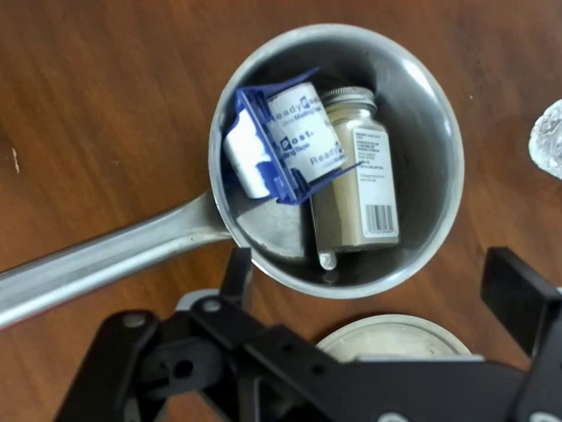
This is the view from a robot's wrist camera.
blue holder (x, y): (281, 178)
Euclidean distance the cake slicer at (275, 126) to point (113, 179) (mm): Not in view
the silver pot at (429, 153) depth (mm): 274
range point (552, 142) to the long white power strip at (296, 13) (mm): Not in the image
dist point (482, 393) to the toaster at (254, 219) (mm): Toaster not visible
